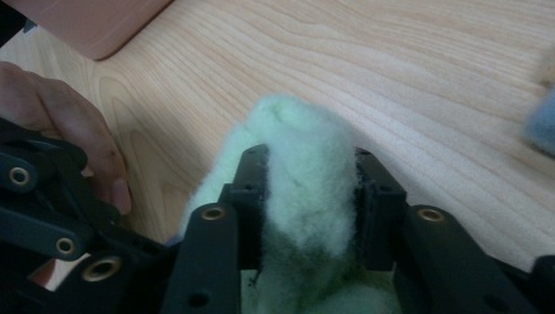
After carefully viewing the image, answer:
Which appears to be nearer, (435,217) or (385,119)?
(435,217)

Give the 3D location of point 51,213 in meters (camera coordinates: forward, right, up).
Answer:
(0.072, -0.057, -0.014)

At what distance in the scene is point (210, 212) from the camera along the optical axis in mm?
71

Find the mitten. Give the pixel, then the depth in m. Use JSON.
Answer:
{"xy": [301, 151], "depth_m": 0.081}

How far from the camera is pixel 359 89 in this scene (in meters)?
0.138

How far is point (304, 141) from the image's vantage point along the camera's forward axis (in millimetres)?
84

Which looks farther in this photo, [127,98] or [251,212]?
[127,98]

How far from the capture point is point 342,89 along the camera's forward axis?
14.2cm

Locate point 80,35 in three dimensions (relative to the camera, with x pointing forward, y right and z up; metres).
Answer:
(0.232, -0.161, 0.100)

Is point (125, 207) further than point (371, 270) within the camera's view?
Yes

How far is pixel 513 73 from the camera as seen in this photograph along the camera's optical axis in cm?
11.3

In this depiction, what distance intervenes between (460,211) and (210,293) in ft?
0.300

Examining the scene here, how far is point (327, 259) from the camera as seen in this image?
0.079 metres

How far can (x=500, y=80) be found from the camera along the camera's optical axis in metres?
0.114

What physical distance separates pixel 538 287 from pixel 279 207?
5.5cm

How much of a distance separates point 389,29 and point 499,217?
104 millimetres

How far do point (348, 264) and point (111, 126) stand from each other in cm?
19.3

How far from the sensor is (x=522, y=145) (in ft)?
0.330
